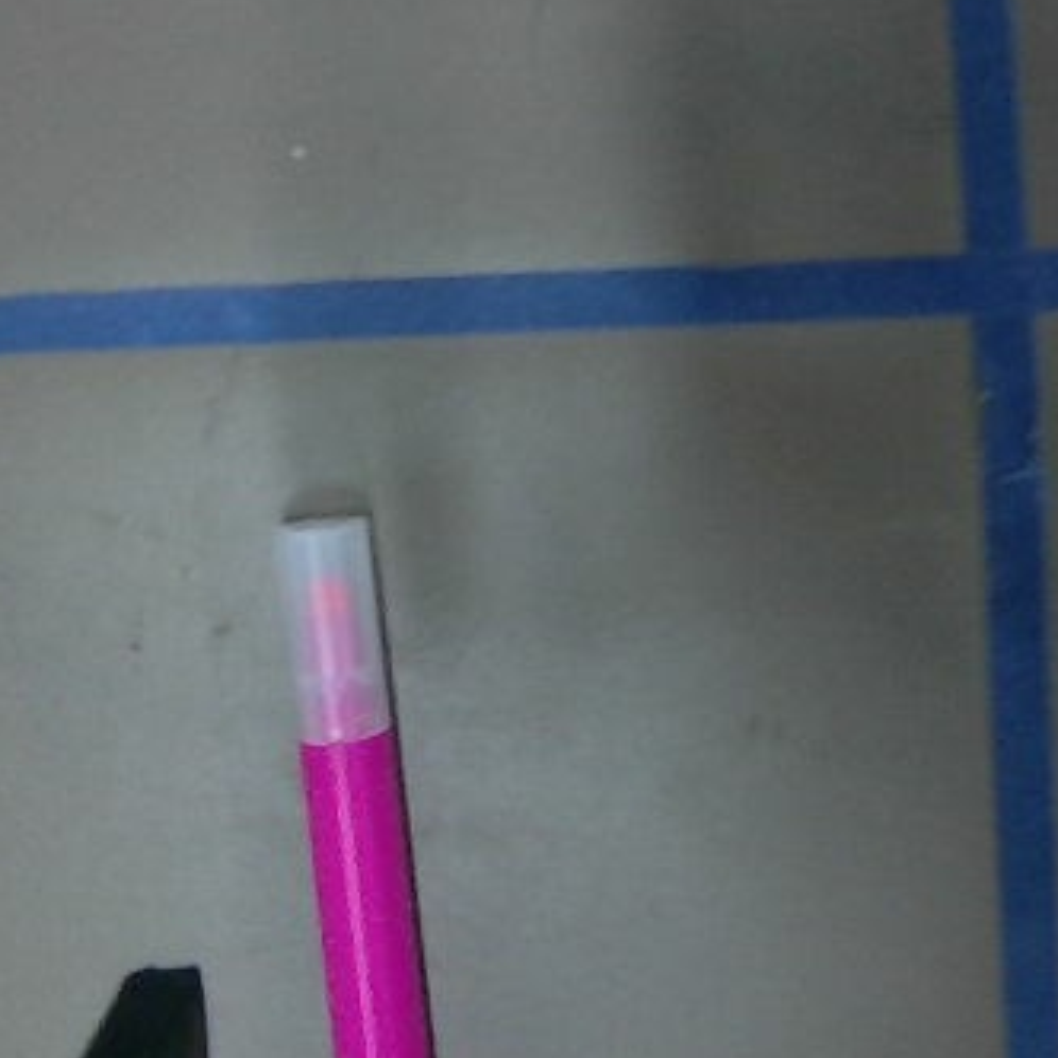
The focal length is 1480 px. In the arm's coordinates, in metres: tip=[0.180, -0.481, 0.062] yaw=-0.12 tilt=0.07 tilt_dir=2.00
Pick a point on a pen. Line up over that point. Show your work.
Pen: at (368, 970)
Going straight down, the gripper lands at: (633, 792)
Error right in the image: about -0.043 m
Error up in the image: about -0.026 m
Image right, in the arm's axes = (cos(yaw), sin(yaw)) = (cos(-0.12), sin(-0.12)) = (0.993, -0.120)
Image up, in the arm's axes = (-sin(yaw), cos(yaw)) = (0.120, 0.993)
Move = error right * image right + error up * image up = -0.043 * (0.993, -0.120) + (-0.026) * (0.120, 0.993) = (-0.046, -0.021) m
New position = tip + move = (0.180, -0.481) + (-0.046, -0.021) = (0.134, -0.502) m
Distance to move = sqrt((-0.046)^2 + (-0.021)^2) = 0.051 m
Lined up to begin with (within 0.02 m)? 0.051 >= 0.02, so no
